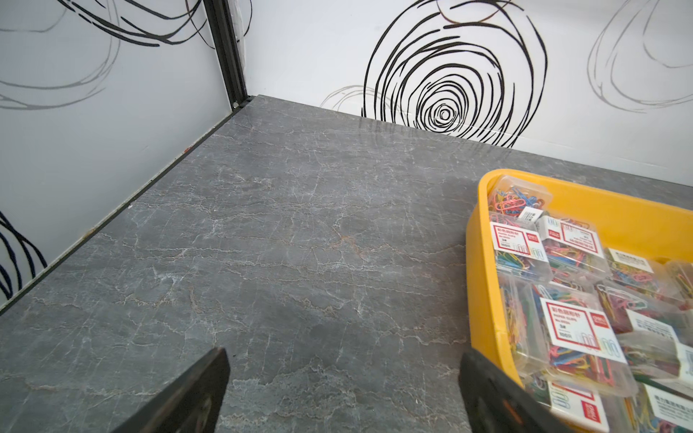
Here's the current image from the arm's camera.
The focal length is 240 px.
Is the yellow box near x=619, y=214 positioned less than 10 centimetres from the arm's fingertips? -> nope
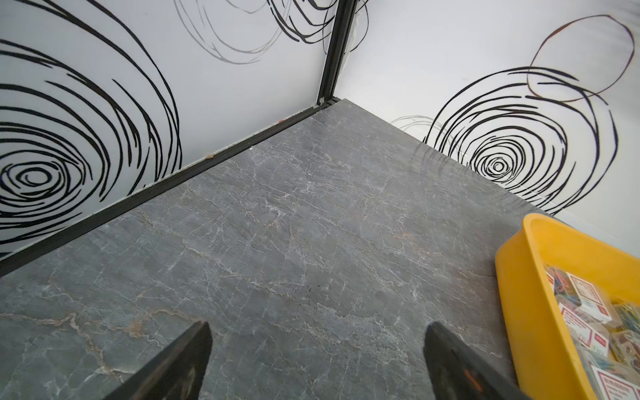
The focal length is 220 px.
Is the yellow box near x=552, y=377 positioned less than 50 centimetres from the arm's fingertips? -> yep
